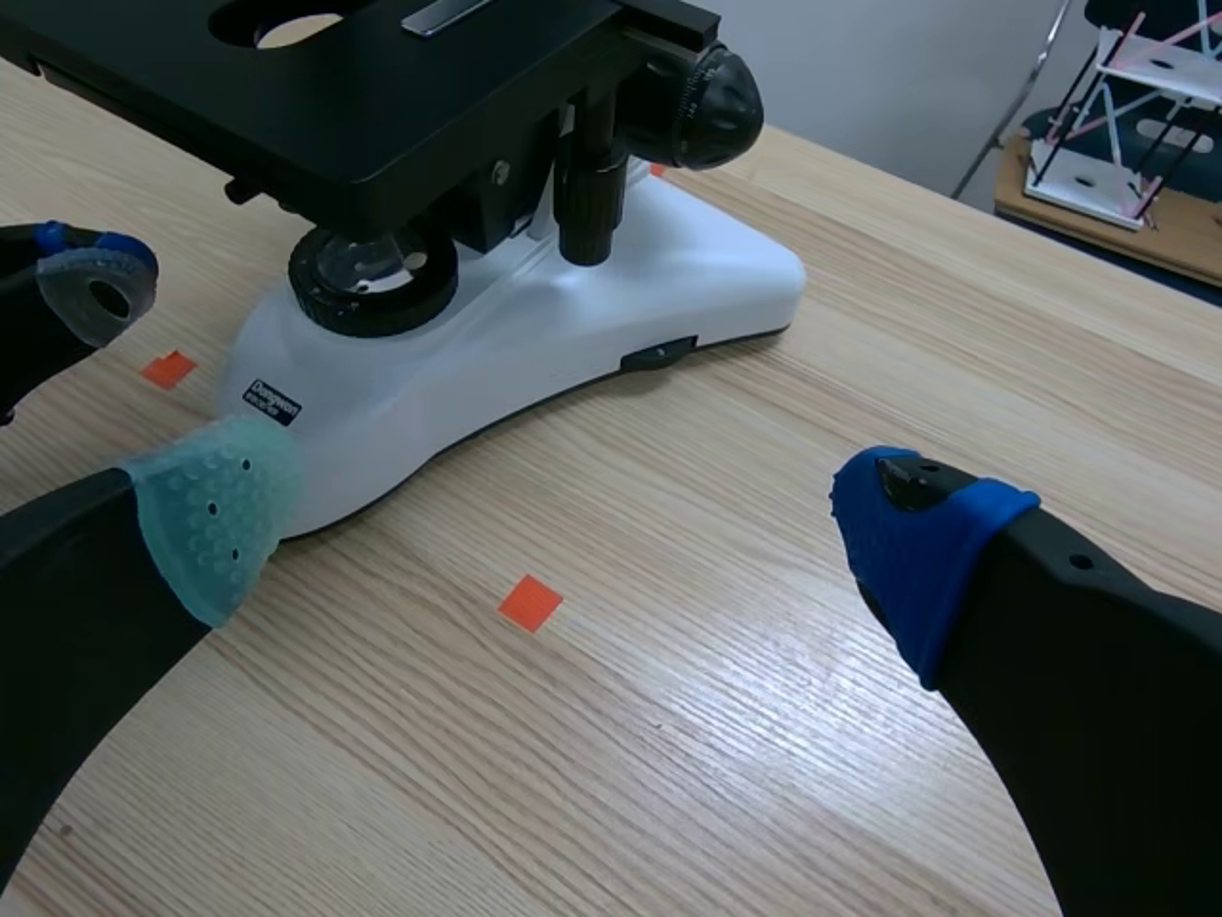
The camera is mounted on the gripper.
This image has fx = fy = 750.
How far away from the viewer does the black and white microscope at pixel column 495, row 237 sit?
12 inches
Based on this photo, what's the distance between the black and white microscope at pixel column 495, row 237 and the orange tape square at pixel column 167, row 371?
7 inches
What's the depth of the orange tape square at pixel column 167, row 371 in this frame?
14 inches
